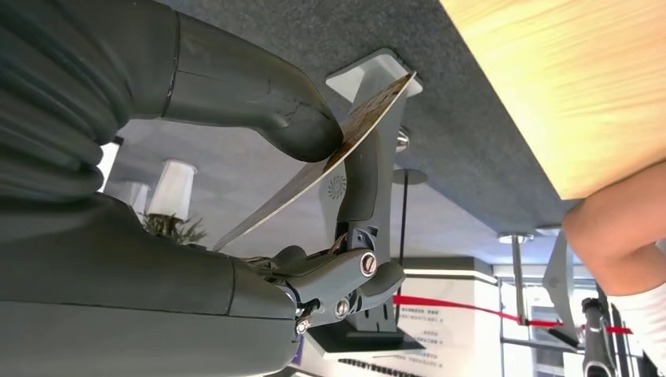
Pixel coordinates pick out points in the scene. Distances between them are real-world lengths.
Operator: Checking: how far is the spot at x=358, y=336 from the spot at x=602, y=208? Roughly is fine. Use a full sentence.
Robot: The spot at x=358, y=336 and the spot at x=602, y=208 are 722 millimeters apart.
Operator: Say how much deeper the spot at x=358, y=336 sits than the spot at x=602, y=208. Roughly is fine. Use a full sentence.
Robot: The spot at x=358, y=336 is farther from the camera than the spot at x=602, y=208 by 541 millimeters.
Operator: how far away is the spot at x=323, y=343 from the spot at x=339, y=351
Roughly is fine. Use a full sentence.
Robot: A straight line from the spot at x=339, y=351 to the spot at x=323, y=343 would be 47 millimeters long.
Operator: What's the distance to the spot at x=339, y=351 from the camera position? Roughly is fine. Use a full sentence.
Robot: In camera coordinates, the spot at x=339, y=351 has a depth of 877 millimeters.
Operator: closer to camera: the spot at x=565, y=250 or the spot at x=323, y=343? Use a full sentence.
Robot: For the spot at x=565, y=250 versus the spot at x=323, y=343, closer to the camera is the spot at x=323, y=343.
